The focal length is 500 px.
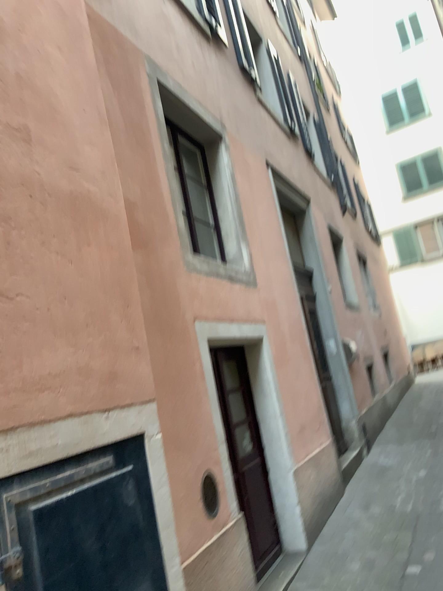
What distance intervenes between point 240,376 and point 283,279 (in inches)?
47.9

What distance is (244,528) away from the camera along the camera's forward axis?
292 cm

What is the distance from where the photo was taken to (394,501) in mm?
4371

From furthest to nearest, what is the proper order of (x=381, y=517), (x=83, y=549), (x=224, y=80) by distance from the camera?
(x=224, y=80)
(x=381, y=517)
(x=83, y=549)

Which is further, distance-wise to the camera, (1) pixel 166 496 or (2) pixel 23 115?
(1) pixel 166 496

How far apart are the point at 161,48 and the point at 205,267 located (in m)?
1.66

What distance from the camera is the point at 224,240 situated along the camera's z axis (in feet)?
13.5

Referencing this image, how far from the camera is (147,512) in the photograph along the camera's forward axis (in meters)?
1.93

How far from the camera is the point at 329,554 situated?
3621 millimetres

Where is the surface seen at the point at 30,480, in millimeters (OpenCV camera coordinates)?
(-569, 551, 1464)

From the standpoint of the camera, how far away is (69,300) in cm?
181

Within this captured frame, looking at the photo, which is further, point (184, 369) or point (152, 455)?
point (184, 369)

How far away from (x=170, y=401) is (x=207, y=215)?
6.48 ft

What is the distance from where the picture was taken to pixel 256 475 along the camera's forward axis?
149 inches

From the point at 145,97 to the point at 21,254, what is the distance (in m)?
1.85

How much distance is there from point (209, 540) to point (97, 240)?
162 centimetres

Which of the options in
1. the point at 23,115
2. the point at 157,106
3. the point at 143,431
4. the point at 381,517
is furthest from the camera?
the point at 381,517

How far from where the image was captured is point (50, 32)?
216 centimetres

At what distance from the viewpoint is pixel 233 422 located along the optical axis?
3781 millimetres

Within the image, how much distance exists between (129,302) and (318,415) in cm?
325

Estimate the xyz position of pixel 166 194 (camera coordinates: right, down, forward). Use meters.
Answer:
(-0.35, -0.62, 3.06)

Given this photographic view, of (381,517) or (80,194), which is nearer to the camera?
(80,194)

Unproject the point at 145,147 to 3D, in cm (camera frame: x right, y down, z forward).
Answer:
(-46, -87, 296)
